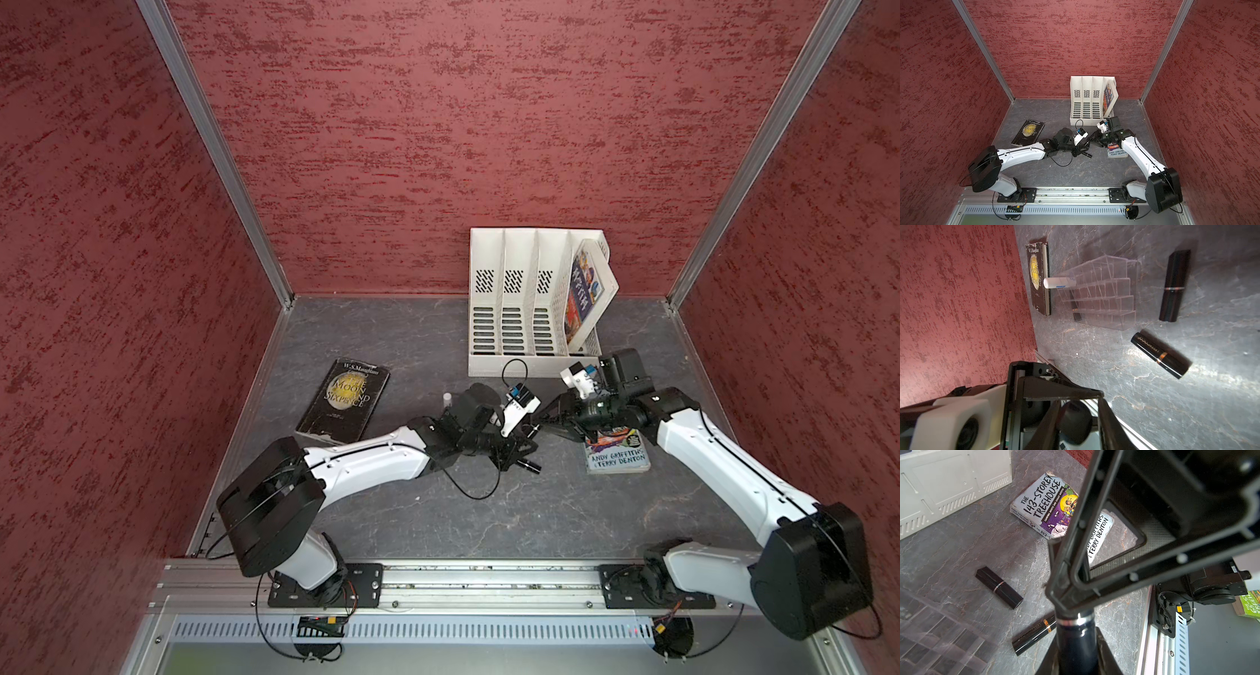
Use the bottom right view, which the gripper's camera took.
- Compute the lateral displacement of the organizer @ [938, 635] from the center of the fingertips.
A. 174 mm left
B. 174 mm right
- A.
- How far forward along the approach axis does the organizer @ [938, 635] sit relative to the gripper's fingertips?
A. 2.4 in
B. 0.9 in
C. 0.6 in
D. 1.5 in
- D.
